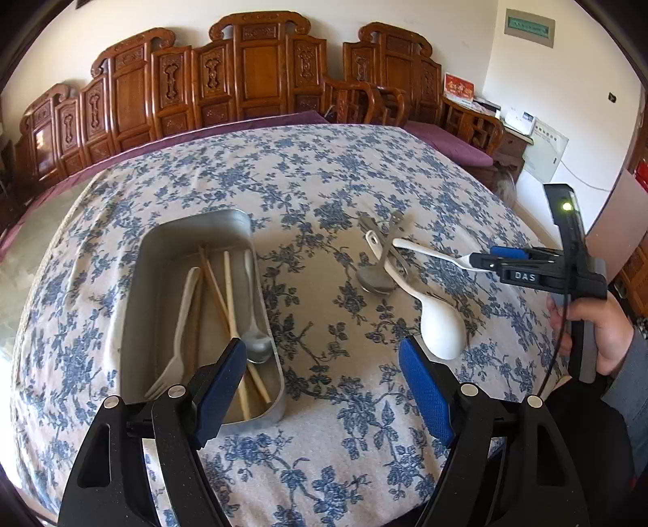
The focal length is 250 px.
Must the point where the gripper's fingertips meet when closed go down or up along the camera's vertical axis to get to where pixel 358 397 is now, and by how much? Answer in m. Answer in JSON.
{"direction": "down", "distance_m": 0.064}

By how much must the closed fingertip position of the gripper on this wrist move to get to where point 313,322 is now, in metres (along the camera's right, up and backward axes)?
(-0.009, -0.008, -0.098)

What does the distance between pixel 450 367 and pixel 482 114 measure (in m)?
1.45

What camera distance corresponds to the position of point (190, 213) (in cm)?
32.5

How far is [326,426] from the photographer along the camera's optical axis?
16.7cm

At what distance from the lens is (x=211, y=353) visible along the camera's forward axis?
7.74 inches

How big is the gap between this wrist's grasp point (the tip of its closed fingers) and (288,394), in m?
0.08

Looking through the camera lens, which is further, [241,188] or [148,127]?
[148,127]

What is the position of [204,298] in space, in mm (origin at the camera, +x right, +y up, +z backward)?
(-121, -23, -232)

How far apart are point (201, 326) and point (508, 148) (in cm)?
179.2

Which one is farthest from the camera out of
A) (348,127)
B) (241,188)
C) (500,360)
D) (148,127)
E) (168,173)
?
(148,127)

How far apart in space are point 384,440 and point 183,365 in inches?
6.98

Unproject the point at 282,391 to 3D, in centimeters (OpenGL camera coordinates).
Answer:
(-2.4, -6.9, -13.6)

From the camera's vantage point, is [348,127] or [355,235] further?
[348,127]

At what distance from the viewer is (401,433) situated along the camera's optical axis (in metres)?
0.16

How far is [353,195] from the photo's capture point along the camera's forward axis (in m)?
0.38

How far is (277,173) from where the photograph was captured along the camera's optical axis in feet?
1.34

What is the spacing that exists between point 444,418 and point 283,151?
20.98 inches

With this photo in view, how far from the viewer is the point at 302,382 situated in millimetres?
190

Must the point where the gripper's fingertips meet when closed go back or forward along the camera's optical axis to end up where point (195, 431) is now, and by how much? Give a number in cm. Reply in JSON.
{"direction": "back", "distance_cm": 7.2}

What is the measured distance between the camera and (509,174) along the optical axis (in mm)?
1289

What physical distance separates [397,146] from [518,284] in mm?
505

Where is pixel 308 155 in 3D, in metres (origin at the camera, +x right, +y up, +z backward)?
(-0.033, 0.250, -0.473)

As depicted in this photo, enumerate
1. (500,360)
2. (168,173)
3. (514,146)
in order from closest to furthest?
(500,360) → (168,173) → (514,146)

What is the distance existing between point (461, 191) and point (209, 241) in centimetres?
47.2

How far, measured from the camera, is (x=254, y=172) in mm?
409

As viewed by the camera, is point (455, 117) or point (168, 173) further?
point (455, 117)
